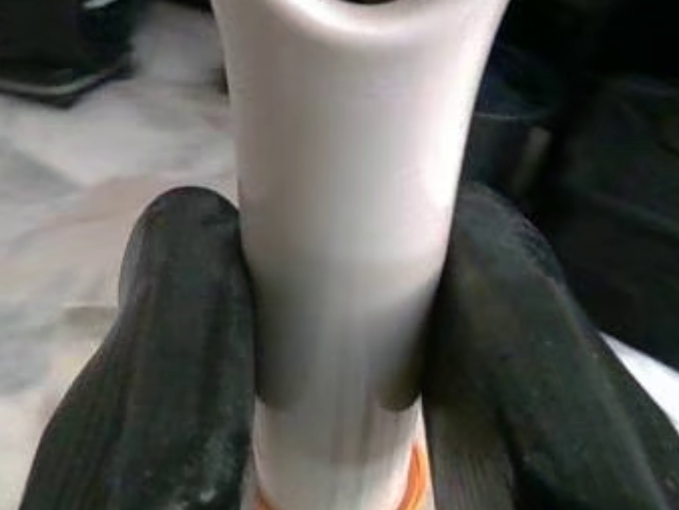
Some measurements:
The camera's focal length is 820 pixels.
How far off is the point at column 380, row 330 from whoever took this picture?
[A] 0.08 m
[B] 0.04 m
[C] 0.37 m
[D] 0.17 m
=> A
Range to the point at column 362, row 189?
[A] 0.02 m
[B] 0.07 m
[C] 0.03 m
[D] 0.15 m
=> B
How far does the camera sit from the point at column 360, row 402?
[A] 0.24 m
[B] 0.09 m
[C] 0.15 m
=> B
